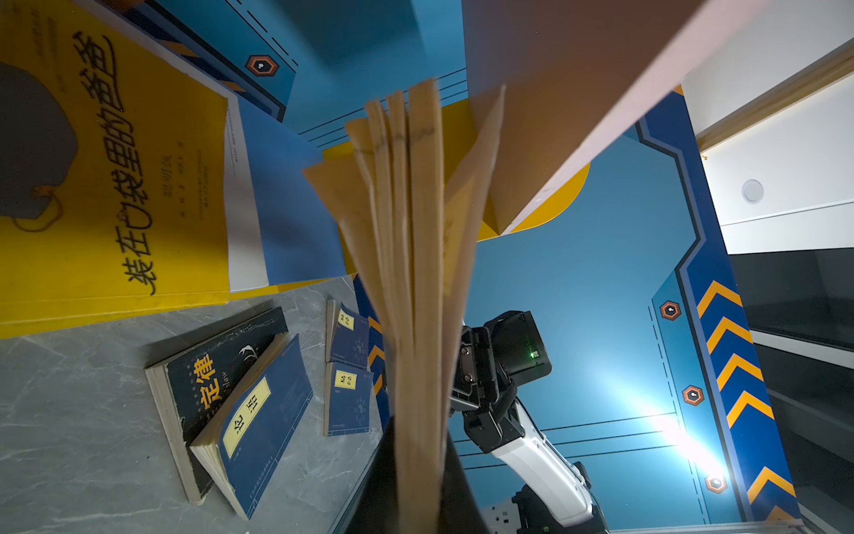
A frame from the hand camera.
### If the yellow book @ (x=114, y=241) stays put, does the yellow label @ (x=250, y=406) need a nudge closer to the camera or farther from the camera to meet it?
closer

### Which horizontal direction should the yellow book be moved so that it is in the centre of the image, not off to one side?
right

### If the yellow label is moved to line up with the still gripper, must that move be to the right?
yes

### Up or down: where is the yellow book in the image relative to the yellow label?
up

